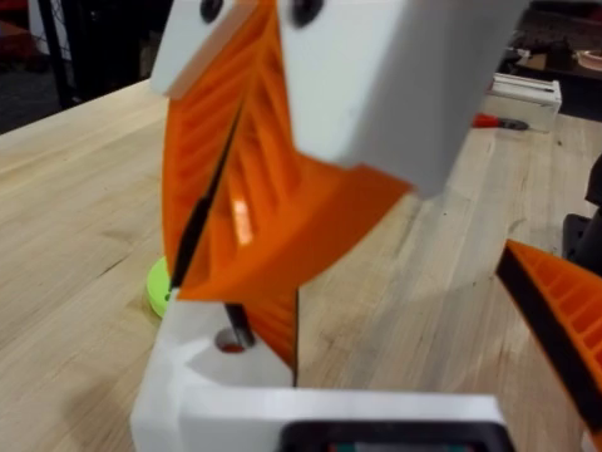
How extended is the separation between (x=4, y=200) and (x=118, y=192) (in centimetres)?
11.1

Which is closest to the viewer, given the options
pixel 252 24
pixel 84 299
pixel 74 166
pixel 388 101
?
pixel 388 101

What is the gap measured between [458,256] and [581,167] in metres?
0.33

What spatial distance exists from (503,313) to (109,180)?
1.400 feet

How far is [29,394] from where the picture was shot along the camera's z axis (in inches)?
11.69

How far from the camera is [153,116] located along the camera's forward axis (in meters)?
0.67

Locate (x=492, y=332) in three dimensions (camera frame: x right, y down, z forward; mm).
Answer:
(157, 87, 378)

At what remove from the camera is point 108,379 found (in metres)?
0.31

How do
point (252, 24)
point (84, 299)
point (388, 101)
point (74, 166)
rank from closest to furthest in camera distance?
point (388, 101), point (252, 24), point (84, 299), point (74, 166)

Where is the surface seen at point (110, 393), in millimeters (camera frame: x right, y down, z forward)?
(-128, 113, 303)

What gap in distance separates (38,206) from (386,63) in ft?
1.60

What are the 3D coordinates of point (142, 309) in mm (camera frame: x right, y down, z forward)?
(-128, 67, 364)

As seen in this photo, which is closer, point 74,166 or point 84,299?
point 84,299

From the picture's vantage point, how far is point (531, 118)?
762 mm

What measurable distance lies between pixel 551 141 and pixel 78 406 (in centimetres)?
72.3

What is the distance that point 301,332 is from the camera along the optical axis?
357 millimetres

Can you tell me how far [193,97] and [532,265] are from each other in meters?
0.10

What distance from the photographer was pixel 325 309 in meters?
0.38

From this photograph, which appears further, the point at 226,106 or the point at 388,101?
the point at 226,106

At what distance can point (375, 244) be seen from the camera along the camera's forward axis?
0.46 meters

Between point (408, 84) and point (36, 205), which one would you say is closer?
point (408, 84)

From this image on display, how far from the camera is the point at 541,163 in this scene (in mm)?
648

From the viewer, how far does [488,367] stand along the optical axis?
34.9cm
